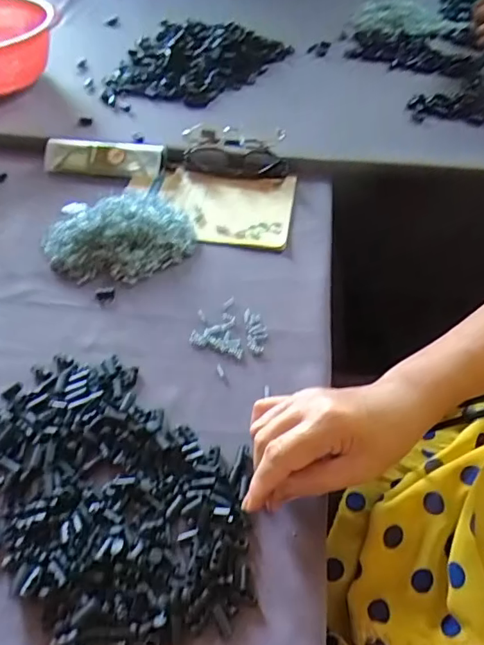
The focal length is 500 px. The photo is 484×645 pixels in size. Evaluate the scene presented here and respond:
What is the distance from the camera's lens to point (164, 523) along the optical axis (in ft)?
1.184

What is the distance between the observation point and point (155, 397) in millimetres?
436

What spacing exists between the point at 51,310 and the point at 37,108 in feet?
1.384

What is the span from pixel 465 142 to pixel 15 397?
689 millimetres

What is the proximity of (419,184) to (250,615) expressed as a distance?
51.2 centimetres

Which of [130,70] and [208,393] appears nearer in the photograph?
[208,393]

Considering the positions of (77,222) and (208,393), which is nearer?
(208,393)

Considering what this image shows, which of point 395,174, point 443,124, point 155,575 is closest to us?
point 155,575

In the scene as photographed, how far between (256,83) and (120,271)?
1.529 ft

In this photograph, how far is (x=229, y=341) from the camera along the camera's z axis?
0.478 m

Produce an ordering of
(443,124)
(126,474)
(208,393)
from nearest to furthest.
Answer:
(126,474) < (208,393) < (443,124)

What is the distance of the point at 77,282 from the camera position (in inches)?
21.04

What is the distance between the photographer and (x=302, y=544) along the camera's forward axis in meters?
0.365

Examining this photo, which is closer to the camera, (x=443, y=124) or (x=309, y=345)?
(x=309, y=345)

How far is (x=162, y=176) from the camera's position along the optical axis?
0.671m

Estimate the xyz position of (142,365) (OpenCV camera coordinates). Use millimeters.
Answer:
(-92, 40, 461)

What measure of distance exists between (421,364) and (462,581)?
6.50 inches

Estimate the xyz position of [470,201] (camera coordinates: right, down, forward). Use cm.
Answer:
(29.6, -15.8, 65.1)

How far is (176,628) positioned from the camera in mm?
319

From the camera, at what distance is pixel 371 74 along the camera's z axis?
33.46 inches

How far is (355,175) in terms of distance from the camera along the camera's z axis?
24.98 inches

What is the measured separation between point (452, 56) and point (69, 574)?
956 mm

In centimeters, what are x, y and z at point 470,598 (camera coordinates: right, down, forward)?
(16.8, 20.3, 36.8)
